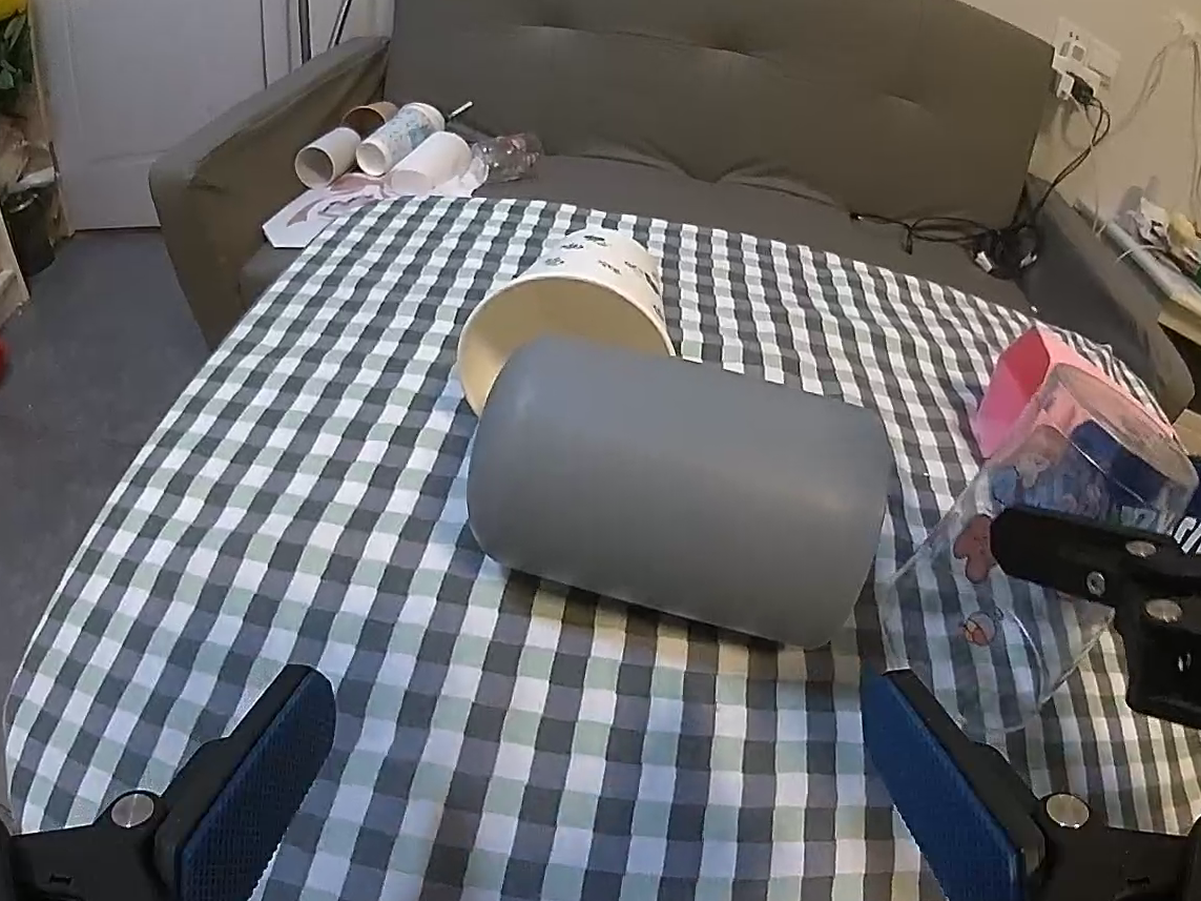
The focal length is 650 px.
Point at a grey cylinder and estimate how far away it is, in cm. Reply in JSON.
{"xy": [705, 493], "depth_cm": 14.8}
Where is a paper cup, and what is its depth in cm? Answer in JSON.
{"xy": [413, 123], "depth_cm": 85.7}
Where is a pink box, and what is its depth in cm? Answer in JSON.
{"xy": [1038, 350], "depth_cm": 23.3}
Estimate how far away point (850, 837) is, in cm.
14.9
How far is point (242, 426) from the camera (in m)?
0.223
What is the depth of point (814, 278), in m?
0.357
